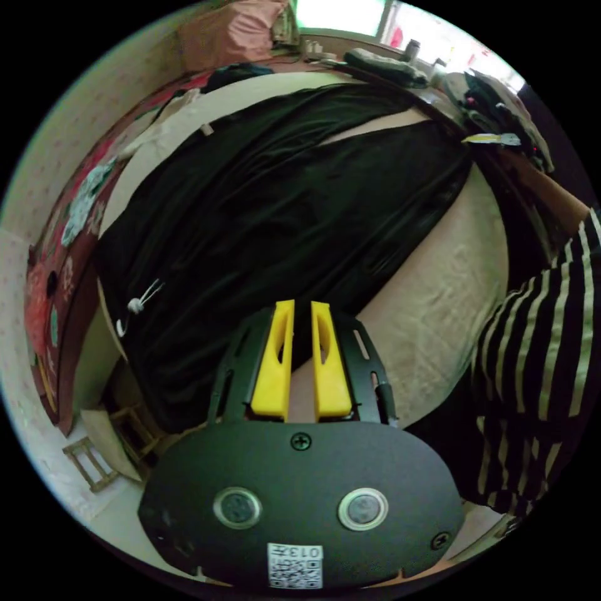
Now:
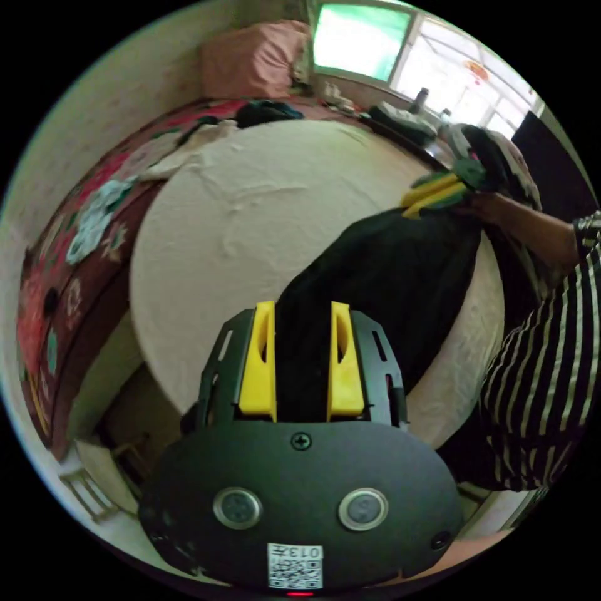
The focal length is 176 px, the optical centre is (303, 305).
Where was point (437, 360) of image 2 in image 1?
[389, 313]
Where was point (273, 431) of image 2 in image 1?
on the gripper
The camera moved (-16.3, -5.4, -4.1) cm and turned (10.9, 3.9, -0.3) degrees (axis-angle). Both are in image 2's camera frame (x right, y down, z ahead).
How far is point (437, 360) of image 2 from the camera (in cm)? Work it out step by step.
Same point in image 1: (389, 313)
Lens distortion: too large to triangulate
Estimated depth ≈ 29.2 cm
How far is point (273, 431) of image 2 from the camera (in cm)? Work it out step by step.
Same point in image 1: it moves with the camera, so can't triangulate
Estimated depth ≈ 4.8 cm
